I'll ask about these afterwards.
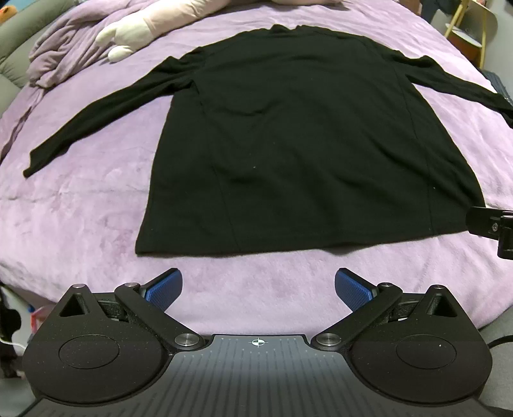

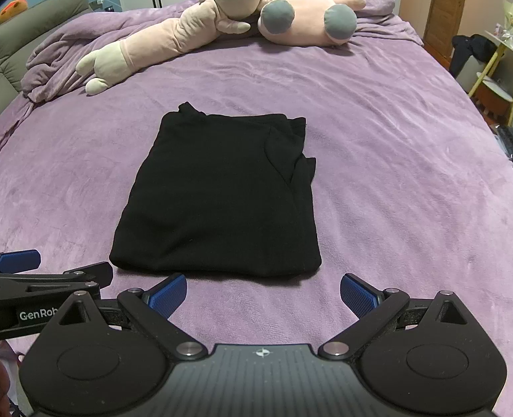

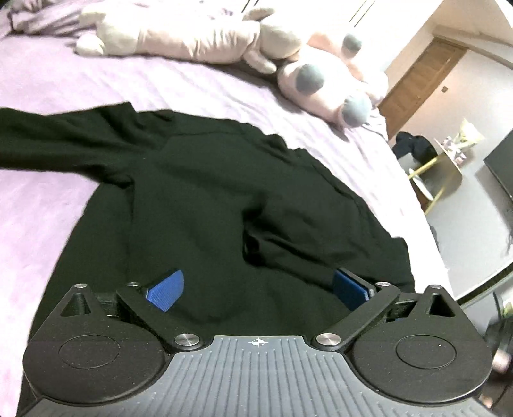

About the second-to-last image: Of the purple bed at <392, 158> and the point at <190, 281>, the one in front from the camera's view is the point at <190, 281>.
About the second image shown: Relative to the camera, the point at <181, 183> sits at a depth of 28.8 centimeters.
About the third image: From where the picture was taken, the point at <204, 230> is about 24.7 centimeters away.
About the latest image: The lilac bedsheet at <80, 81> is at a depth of 30.7 centimeters.
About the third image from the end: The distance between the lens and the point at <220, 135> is 31.1 centimeters.
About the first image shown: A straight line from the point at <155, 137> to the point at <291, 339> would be 36.1 centimeters long.
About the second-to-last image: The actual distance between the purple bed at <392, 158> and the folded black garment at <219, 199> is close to 26.6 centimeters.
